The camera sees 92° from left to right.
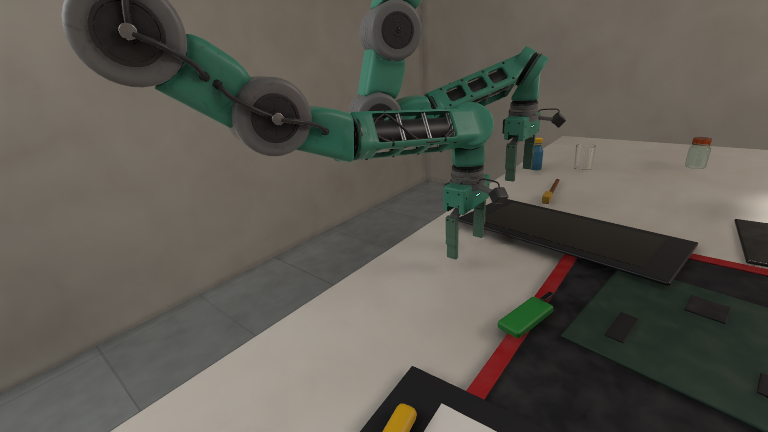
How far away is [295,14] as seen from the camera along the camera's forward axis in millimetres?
2197

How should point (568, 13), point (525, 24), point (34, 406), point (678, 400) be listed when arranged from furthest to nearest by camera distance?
point (525, 24) > point (568, 13) > point (34, 406) > point (678, 400)

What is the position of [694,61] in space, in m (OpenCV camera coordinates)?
(1.788, -0.889, 2.124)

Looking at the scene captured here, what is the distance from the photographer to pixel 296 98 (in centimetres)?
47.6

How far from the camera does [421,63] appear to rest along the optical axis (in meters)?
3.226

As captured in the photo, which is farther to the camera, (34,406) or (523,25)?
(523,25)

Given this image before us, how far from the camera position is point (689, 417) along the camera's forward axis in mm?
429

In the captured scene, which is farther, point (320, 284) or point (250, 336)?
point (320, 284)

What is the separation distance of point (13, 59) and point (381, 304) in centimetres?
168.9

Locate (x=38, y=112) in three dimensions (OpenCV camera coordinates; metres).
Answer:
(-1.346, -0.403, 1.437)

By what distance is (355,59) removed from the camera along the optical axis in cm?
263.2

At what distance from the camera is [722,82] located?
208.0cm

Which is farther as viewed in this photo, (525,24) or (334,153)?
(525,24)

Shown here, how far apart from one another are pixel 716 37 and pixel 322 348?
2.692m

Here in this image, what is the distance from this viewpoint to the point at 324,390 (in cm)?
51.1

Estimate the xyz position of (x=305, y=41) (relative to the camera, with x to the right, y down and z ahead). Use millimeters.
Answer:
(-487, -1082, 2288)

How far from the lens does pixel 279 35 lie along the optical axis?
84.50 inches

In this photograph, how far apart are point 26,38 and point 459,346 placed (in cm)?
186.5

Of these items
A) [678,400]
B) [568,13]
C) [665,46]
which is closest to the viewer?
[678,400]

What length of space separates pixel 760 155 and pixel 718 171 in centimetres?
28.5

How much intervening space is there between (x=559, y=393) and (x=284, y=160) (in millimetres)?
2145

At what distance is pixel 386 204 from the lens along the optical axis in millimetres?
3151

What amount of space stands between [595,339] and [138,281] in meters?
2.013
